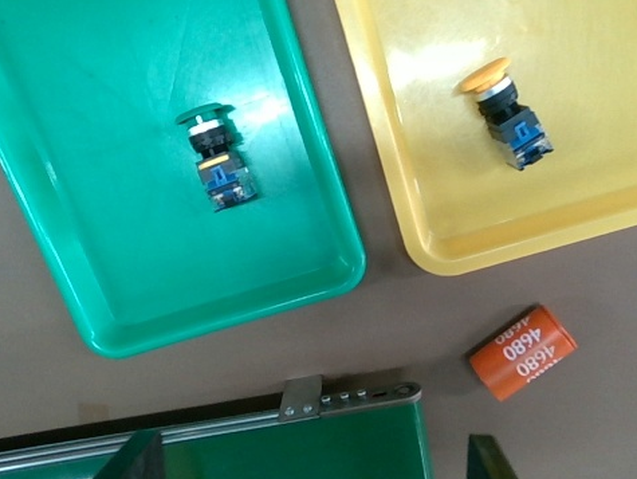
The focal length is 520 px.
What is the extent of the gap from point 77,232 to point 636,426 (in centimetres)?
53.4

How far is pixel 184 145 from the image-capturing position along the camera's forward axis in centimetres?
43.3

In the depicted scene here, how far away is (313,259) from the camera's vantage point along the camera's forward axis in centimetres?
44.5

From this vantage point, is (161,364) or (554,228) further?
(161,364)

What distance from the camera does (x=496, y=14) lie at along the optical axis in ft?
1.278

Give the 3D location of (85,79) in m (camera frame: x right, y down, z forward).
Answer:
(-0.184, -0.126, 0.427)

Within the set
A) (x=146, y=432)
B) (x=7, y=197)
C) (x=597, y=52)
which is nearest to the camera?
(x=146, y=432)

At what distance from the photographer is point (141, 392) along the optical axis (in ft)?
1.596

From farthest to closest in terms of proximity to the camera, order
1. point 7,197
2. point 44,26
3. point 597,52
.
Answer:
1. point 7,197
2. point 44,26
3. point 597,52

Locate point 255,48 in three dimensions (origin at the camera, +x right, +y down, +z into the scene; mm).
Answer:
(-48, -147, 411)

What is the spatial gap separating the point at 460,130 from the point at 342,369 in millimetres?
231

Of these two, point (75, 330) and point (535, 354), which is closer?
point (535, 354)

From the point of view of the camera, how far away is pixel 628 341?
1.444ft

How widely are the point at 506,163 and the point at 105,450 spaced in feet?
1.314

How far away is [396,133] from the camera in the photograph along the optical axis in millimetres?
401

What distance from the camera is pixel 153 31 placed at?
0.414 m

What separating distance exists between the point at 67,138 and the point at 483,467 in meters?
0.422

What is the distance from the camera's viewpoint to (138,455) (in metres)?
0.134

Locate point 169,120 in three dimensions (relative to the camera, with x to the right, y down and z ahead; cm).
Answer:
(-11.9, -9.6, 42.9)

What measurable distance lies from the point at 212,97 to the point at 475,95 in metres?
0.205

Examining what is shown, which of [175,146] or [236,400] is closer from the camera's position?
[175,146]

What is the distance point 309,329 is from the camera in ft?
1.511

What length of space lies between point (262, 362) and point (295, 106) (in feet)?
0.741
